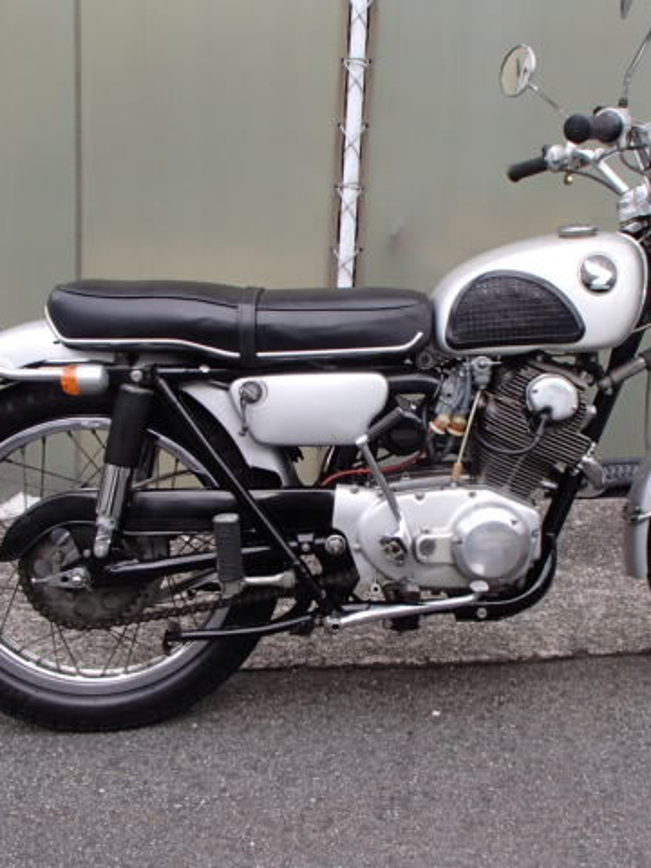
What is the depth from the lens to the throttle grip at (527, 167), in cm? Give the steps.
Edges: (506, 176), (547, 161)
Physical size across the view ≈ 9.3 cm
Size in the image = √((547 − 506)² + (176 − 161)²) = 44 px
Focal length ≈ 940 px
Distance = focal length × physical size ÷ size in the image = 940 × 9.3 ÷ 44 = 198.7 cm
